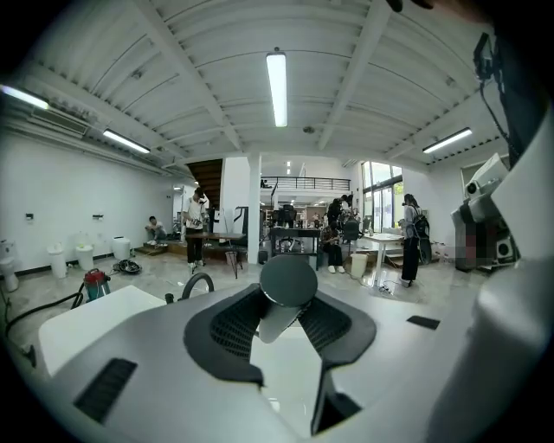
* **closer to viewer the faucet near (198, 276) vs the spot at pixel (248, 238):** faucet near (198, 276)
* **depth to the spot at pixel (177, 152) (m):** 2.77
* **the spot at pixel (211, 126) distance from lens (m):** 2.23
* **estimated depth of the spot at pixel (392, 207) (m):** 5.10
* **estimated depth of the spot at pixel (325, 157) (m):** 2.96
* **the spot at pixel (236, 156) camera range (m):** 3.18
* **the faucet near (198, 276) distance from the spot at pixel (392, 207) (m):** 7.55
